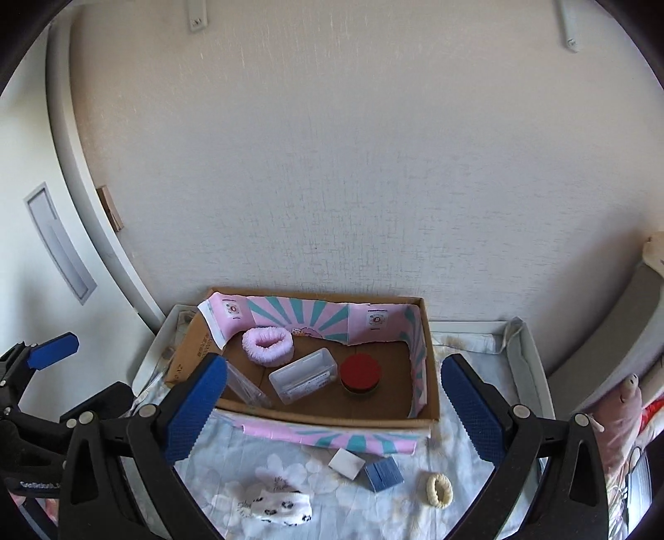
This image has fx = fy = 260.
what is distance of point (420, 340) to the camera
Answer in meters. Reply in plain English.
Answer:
Roughly 0.29 meters.
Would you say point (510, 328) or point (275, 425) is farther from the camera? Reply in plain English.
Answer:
It would be point (510, 328).
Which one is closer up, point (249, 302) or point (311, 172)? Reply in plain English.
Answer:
That's point (311, 172).
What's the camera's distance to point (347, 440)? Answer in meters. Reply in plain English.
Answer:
Point (347, 440) sits about 0.26 meters away.
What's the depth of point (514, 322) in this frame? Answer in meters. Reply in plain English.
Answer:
Estimated at 0.33 meters.
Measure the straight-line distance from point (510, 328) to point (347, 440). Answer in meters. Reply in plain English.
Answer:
Roughly 0.31 meters.
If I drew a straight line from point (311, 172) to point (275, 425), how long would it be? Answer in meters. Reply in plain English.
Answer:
Close to 0.26 meters.
